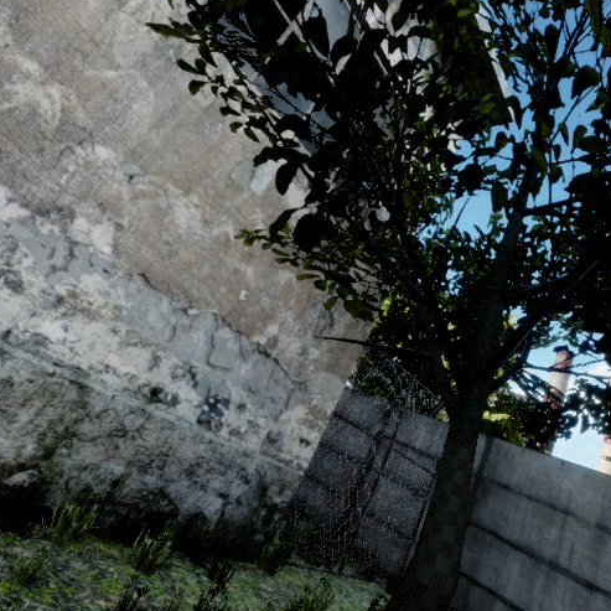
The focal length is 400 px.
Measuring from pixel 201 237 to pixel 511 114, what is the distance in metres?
7.67

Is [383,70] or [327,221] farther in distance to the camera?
[383,70]

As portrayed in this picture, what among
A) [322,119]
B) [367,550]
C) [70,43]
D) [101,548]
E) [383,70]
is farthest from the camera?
[322,119]

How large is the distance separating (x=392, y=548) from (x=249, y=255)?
7.85 metres

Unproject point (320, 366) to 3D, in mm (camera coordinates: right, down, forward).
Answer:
(264, 959, 6397)

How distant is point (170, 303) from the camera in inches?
188

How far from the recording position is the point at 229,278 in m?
5.23

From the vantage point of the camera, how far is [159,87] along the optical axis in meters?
4.45

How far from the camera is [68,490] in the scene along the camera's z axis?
4.34 metres

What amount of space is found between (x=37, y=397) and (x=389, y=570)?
780 cm

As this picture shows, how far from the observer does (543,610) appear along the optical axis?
693 centimetres

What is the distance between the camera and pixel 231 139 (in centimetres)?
504

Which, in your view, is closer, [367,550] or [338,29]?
[338,29]

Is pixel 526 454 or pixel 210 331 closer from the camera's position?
pixel 210 331

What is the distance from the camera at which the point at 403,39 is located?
7.45ft

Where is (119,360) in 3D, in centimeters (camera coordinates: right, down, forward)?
(-198, 58, 450)

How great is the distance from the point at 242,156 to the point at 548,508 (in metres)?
8.47

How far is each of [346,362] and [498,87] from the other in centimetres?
675

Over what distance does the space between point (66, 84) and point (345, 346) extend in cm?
495

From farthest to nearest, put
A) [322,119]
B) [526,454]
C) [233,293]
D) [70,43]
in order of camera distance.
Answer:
[322,119]
[526,454]
[233,293]
[70,43]

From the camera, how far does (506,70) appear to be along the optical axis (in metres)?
3.08

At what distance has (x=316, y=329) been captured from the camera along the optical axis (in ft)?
20.6

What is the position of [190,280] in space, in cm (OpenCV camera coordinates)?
(-136, -31, 490)
